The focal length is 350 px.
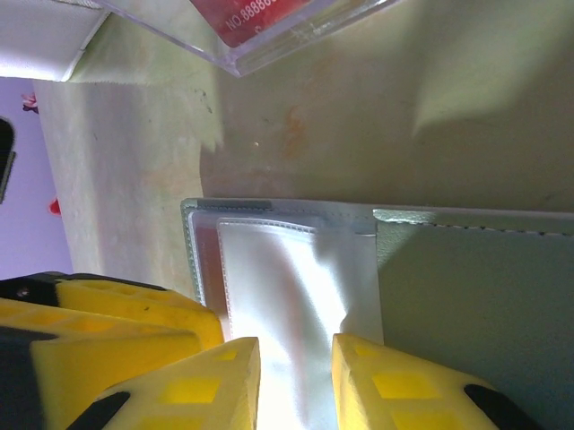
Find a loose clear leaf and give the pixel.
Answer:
(287, 287)

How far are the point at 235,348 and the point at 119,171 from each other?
0.680 feet

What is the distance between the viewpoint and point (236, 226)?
0.117 meters

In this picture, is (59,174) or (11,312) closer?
(11,312)

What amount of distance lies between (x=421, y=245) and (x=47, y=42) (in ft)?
0.882

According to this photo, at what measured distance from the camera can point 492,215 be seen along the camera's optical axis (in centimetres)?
6.3

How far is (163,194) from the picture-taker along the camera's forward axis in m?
0.191

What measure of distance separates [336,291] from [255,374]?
0.028 meters

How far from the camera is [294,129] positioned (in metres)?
0.103

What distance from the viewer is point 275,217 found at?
107mm

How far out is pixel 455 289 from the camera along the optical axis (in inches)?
2.70

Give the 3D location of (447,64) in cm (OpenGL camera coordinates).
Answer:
(3.1, 2.9, -6.7)

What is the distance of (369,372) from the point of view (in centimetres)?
7.0

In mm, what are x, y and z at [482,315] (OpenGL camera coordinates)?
(37, -19, -66)

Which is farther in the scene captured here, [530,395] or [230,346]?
[230,346]

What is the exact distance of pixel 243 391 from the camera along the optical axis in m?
0.067

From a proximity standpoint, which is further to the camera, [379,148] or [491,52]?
[379,148]

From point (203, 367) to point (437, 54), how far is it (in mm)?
79
